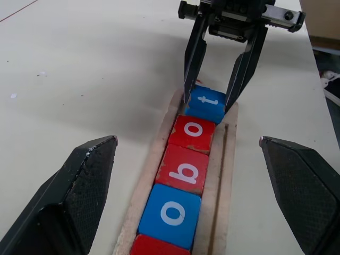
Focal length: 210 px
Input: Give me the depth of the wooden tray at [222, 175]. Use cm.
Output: Close to 14.8 centimetres.
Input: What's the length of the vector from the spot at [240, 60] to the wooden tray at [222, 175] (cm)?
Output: Looks like 8.8 centimetres.
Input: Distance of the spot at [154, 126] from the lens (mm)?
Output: The spot at [154, 126] sits about 177 millimetres away.
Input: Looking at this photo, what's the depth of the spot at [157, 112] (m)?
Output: About 0.186 metres from the camera.
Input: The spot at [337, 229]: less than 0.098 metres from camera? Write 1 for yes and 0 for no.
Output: 1
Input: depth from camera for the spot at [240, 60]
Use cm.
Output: It's about 16.0 centimetres away.
